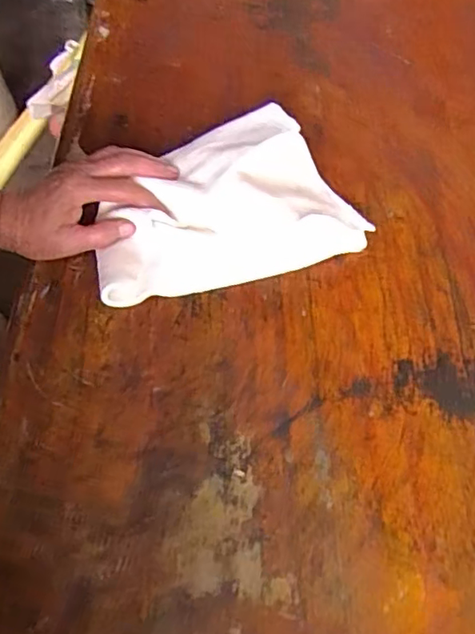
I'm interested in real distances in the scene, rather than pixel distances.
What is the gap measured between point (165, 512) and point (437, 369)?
21.2cm

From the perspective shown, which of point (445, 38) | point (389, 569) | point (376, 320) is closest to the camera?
point (389, 569)

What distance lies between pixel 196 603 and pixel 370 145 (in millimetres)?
404

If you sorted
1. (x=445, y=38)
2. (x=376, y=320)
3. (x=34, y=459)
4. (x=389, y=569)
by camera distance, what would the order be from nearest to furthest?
1. (x=389, y=569)
2. (x=34, y=459)
3. (x=376, y=320)
4. (x=445, y=38)

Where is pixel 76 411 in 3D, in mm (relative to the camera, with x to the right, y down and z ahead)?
(-113, 65, 421)

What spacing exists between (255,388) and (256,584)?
0.406 feet

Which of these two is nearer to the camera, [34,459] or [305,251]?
[34,459]

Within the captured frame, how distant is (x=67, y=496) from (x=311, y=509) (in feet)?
0.515

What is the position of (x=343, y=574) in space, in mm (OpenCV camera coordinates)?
(63, 153, 365)

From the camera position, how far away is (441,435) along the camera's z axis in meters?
0.402

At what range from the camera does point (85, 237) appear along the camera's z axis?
46.8 cm

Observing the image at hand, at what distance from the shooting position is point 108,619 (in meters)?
0.354

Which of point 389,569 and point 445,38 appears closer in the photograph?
point 389,569

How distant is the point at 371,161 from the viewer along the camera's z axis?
1.737 ft

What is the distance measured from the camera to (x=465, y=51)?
24.40 inches

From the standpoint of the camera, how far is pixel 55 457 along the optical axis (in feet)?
1.332

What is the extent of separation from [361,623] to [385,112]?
1.447 ft

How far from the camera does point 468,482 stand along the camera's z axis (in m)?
0.387

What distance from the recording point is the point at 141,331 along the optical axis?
450 mm

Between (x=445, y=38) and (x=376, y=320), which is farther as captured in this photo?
(x=445, y=38)

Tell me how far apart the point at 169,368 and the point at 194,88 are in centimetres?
31.9

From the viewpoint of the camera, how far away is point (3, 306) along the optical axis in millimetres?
1595

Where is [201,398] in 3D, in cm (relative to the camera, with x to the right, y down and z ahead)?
(-2.6, 5.7, 42.1)
